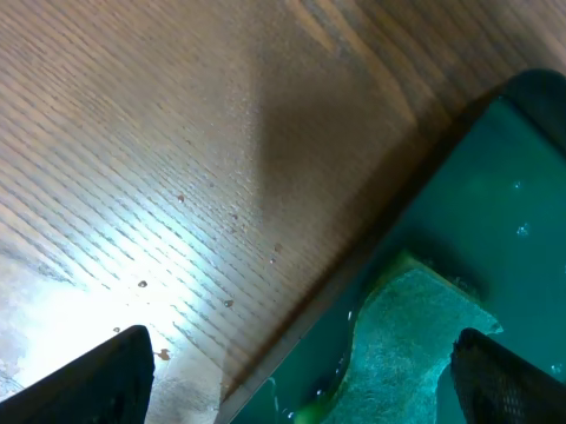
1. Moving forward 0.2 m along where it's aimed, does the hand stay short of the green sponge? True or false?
False
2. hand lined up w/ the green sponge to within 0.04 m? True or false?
False
